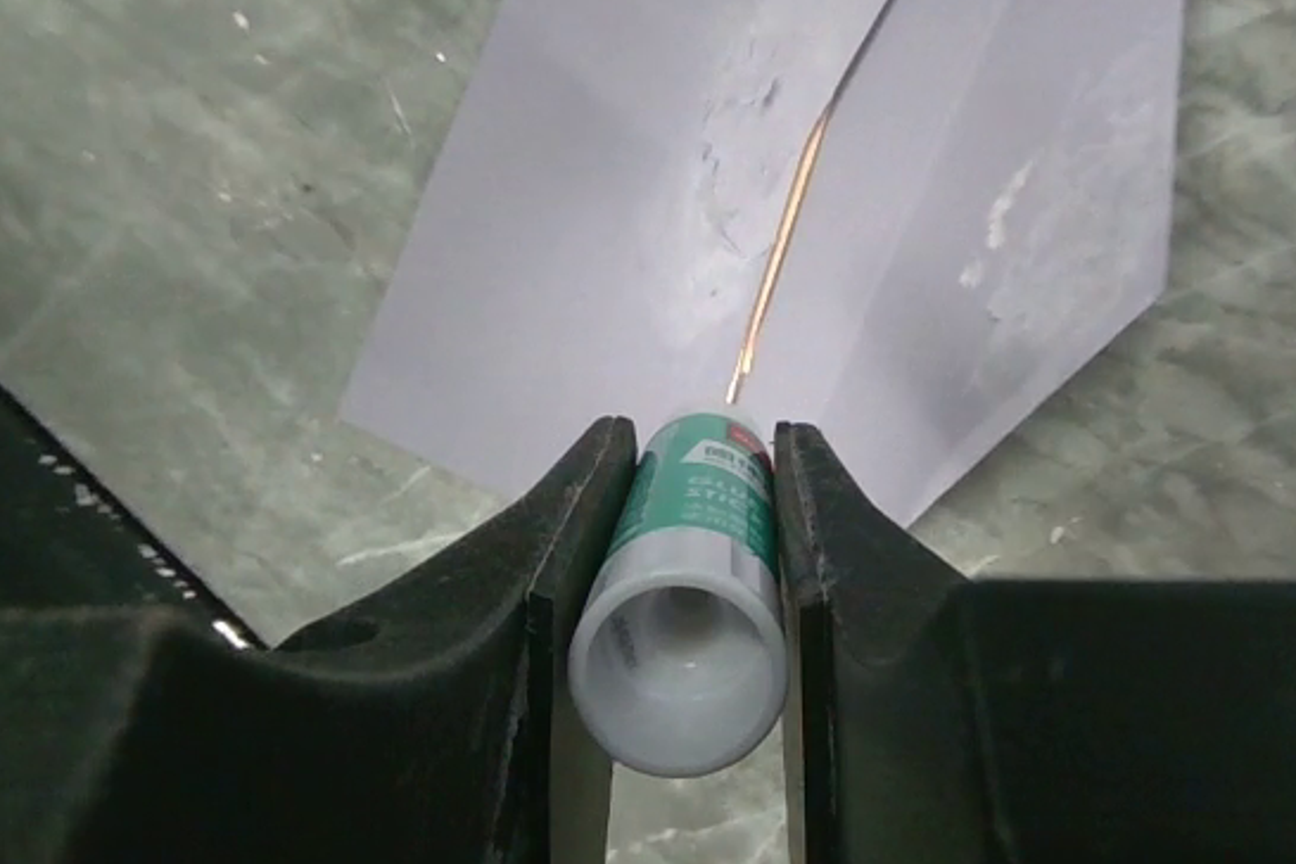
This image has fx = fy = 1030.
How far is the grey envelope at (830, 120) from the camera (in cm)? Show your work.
Real size ≈ 16.4 cm
Edge pixels: (467, 95), (1170, 144)
Size in pixels = √((1170 − 467)² + (144 − 95)²) = 705 px
Depth = focal length × real size / size in pixels = 1030 × 16.4 / 705 = 24.0 cm
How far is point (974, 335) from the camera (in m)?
0.237
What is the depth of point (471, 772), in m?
0.062
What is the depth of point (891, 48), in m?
0.241
